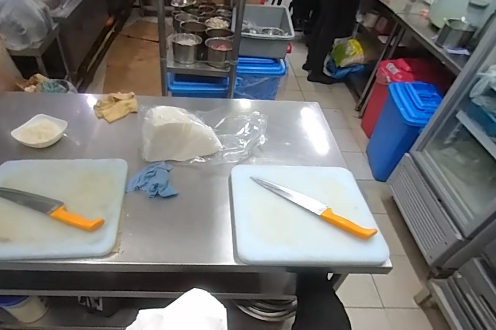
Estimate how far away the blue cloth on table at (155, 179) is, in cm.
95.6
